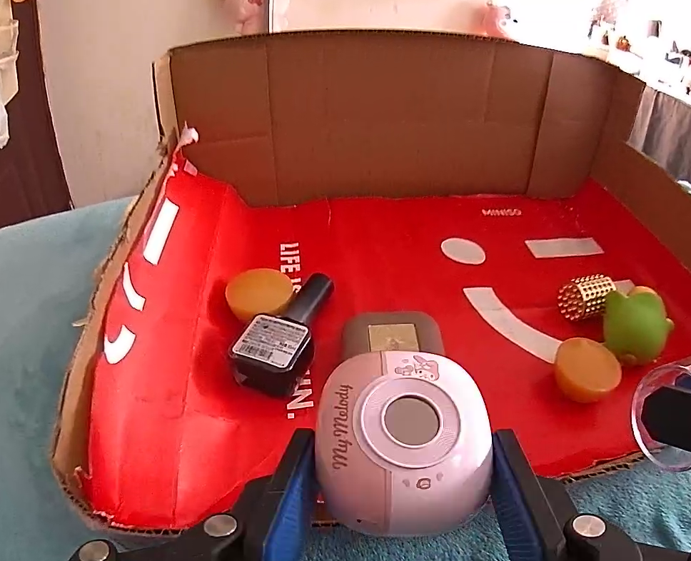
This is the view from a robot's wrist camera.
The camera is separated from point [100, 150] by 123.3 cm.
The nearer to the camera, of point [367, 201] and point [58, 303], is point [58, 303].
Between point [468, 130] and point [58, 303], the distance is 33.1 cm.
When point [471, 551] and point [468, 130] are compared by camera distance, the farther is point [468, 130].
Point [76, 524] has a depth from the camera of 14.9 cm.
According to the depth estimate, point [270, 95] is 29.4 cm from the camera.
